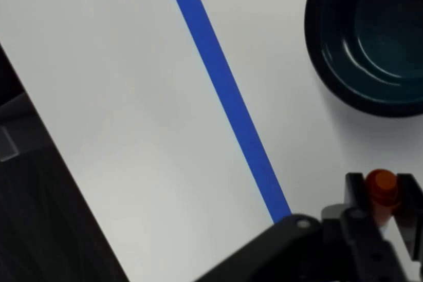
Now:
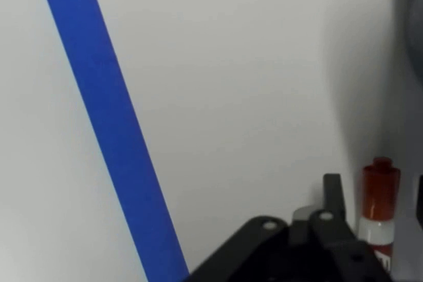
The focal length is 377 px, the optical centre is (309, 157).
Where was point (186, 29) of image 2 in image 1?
out of view
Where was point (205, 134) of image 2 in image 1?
[238, 11]
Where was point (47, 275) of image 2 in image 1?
[174, 110]
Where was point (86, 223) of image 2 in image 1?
[188, 77]
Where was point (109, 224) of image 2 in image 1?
[199, 76]
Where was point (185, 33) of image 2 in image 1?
out of view
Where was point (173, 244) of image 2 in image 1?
[232, 82]
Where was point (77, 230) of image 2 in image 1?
[184, 81]
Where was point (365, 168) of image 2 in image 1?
moved
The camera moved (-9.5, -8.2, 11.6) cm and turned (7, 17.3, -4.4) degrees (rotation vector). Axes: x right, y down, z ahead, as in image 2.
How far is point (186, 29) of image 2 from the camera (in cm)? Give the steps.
Match in image 1: out of view, so can't triangulate
Depth ≈ 17.7 cm
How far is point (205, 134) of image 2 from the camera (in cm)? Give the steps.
Match in image 1: (238, 11)
Lens distortion: small
With the camera's turn undone = (238, 11) rotated by (-7, -17.3, 4.4) degrees = (126, 40)
Shift in y = 40 - 134 = -94 px
Pixels from centre = 40 - 157 = -117 px
Depth = (focal length · move down - pixels from centre · move ahead) / shift = (377 · (-8.2) - (-117) · 11.6) / (-94) = (-3091.4 - (-1357.2)) / (-94) = -1734.2 / (-94) = 18.4 cm
